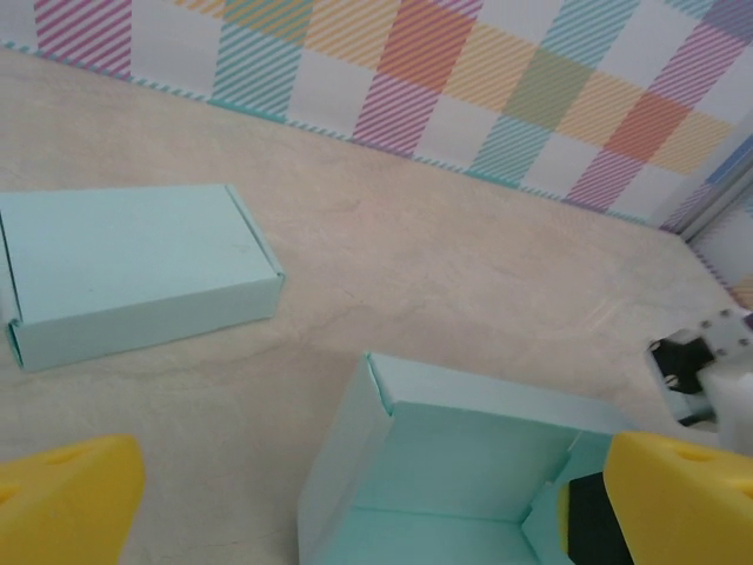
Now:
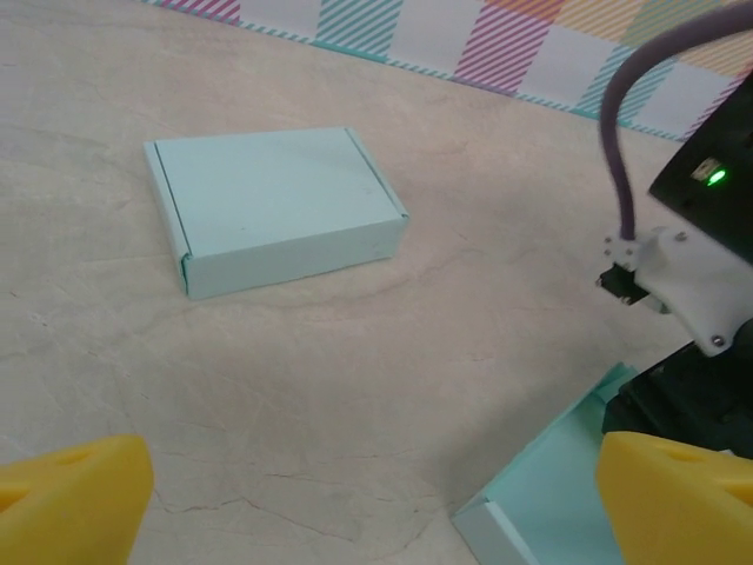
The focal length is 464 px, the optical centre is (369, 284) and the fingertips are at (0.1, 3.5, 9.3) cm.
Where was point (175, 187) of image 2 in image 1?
[14, 245]
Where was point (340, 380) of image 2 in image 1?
[201, 456]
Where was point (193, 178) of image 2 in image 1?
[38, 234]
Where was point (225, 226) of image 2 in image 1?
[70, 288]
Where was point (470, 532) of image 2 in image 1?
out of view
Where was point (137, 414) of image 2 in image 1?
out of view
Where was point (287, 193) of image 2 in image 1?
[150, 251]
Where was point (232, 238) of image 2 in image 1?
[76, 301]
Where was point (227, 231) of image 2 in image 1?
[72, 293]
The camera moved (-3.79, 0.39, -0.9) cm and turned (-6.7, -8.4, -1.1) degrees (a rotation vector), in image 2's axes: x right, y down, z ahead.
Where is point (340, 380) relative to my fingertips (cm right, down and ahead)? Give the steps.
In image 1: (201, 456)
Lens distortion: small
Corrected for the turn = (201, 456) rotated by (6.7, 8.4, 1.1) degrees = (276, 389)
Disparity in x = 276 - 340 = -64 px
Pixels from centre = 276 - 369 = -93 px
Depth = (focal length * move right - pixels from centre * move ahead) / disparity = (464 * (-3.79) - (-93) * (-0.9)) / (-64) = (-1758.56 - 83.7) / (-64) = -1842.26 / (-64) = 28.8 cm
Right of the camera = (x - centre x) * depth / focal length = (340 - 369) * 28.8 / 464 = -1.8 cm
Down from the camera = (y - centre y) * depth / focal length = (380 - 284) * 28.8 / 464 = 6.0 cm
Offset = (right, down, depth) - fingertips = (-1.8, 6.0, 28.8) - (0.1, 3.5, 9.3) = (-1.9, 2.5, 19.5) cm
Between the fingers? no
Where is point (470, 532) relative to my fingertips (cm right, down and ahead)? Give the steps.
In image 1: out of view, so can't triangulate
Depth ≈ 24.0 cm
Right of the camera ≈ 5.2 cm
Down from the camera ≈ 13.0 cm
Offset = (right, down, depth) - fingertips = (5.2, 13.0, 24.0) - (0.1, 3.5, 9.3) = (5.1, 9.5, 14.7) cm
Between the fingers? no
